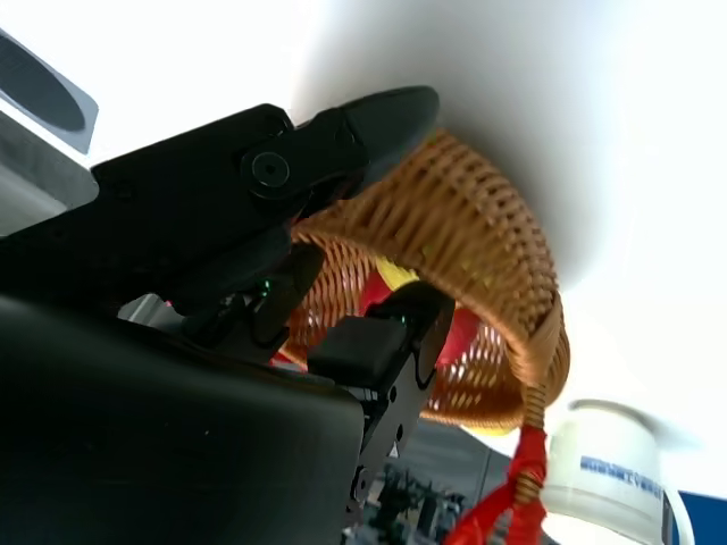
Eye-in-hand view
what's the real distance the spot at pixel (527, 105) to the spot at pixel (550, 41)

2.6 cm

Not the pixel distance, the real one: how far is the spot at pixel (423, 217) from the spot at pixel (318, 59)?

9.1 cm

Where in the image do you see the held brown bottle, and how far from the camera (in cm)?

not found

